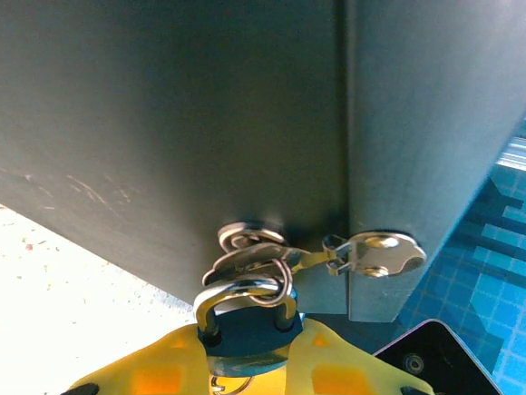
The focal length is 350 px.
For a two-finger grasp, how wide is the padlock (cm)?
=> About 2.2 centimetres across.
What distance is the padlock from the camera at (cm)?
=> The depth is 7.9 centimetres.
